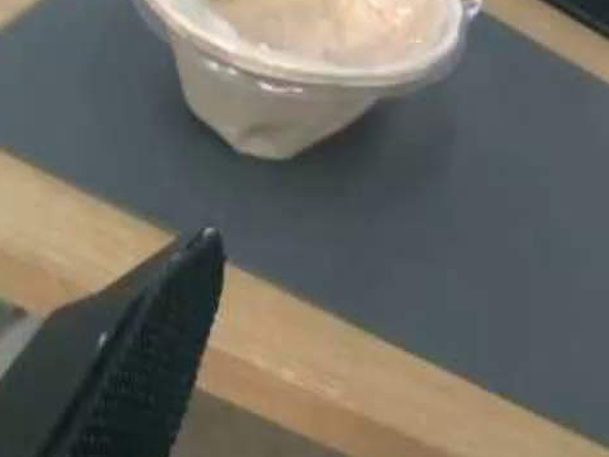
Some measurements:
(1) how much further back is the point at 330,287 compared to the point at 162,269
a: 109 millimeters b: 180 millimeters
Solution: b
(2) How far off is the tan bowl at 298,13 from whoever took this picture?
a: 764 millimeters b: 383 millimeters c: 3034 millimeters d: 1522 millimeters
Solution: b
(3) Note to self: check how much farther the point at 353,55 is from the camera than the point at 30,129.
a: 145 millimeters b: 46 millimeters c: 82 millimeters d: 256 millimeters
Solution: c
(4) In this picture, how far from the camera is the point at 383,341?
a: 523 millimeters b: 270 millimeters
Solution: b
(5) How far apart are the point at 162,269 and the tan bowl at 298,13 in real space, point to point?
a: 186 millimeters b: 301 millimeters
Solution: b
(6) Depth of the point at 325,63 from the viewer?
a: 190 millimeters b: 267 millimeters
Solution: b
